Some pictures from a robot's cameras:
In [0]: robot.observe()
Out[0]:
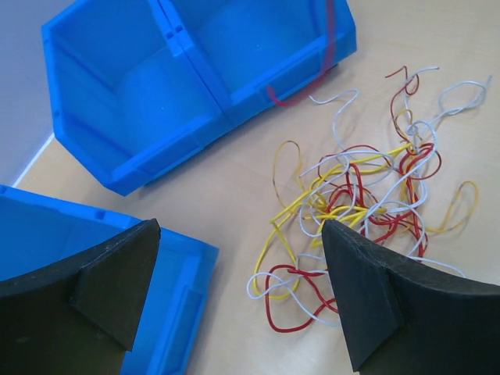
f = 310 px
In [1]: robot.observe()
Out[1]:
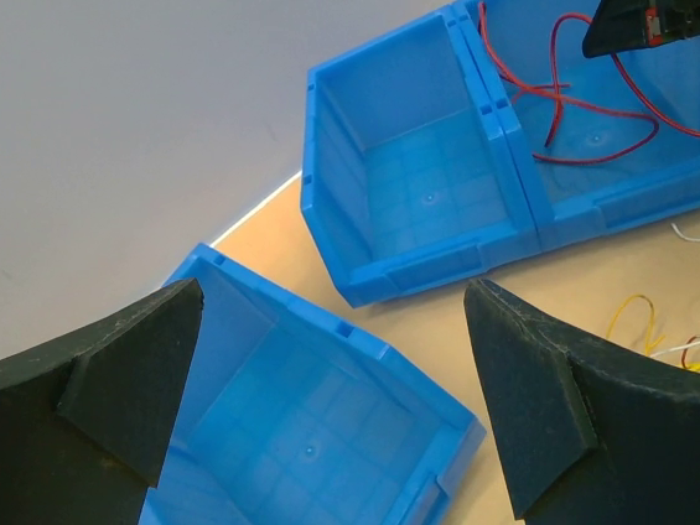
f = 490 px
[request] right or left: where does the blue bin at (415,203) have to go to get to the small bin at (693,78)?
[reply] right
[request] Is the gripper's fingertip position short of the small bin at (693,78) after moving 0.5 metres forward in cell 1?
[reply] no
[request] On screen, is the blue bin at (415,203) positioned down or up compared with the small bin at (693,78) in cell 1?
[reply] down
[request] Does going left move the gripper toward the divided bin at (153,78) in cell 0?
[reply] yes
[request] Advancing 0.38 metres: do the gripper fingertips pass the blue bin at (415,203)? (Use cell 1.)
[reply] yes
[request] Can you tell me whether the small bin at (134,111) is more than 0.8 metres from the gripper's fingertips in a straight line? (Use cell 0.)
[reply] no
